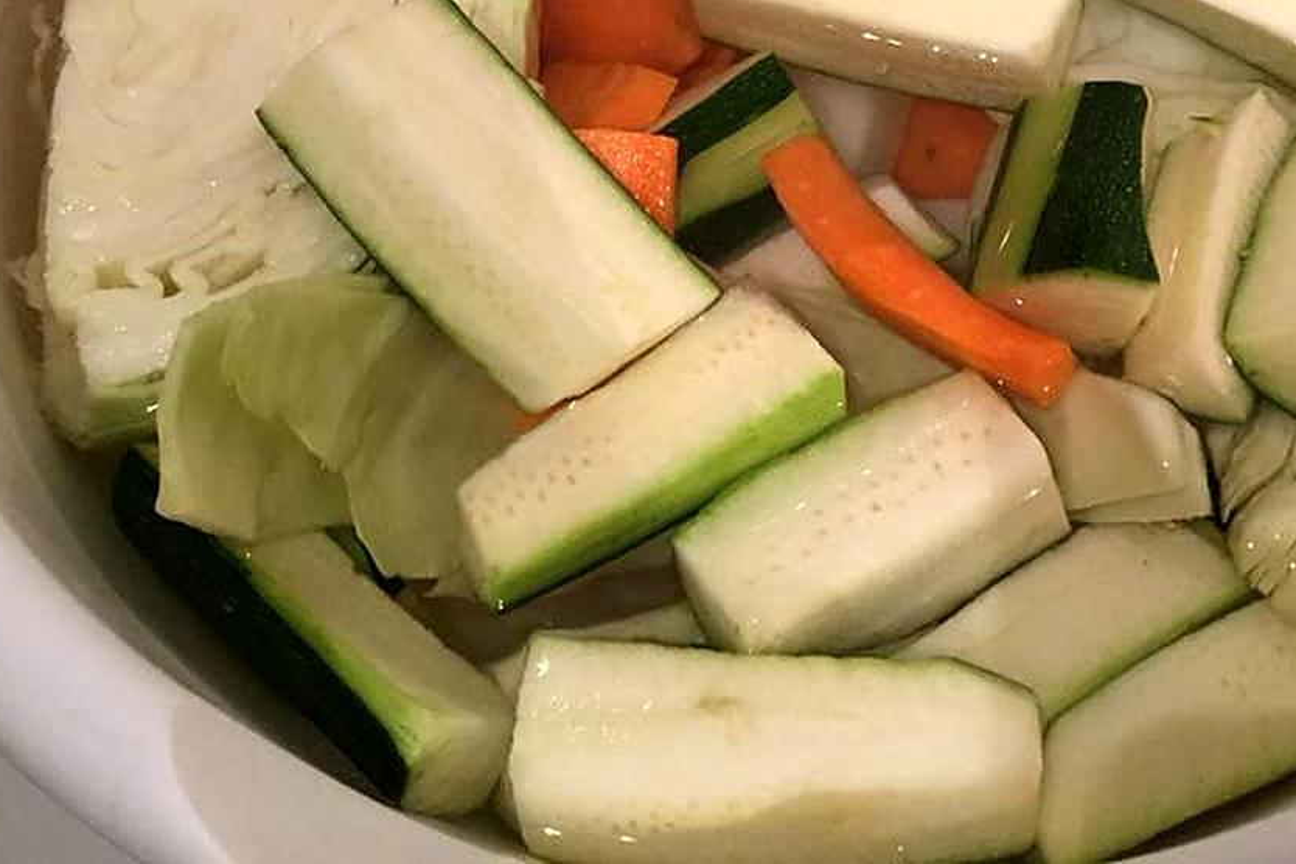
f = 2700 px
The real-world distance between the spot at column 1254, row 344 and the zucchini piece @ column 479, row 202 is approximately 141 millimeters.
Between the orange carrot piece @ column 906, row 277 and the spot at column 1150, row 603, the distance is 78 millimeters.
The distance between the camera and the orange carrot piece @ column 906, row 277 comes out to 512 millimeters.
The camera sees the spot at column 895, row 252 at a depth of 516 millimeters.
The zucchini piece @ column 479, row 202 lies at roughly 480 millimeters from the camera.
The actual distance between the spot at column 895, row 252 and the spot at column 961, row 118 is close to 43 millimeters.
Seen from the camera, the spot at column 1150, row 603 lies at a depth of 479 millimeters.
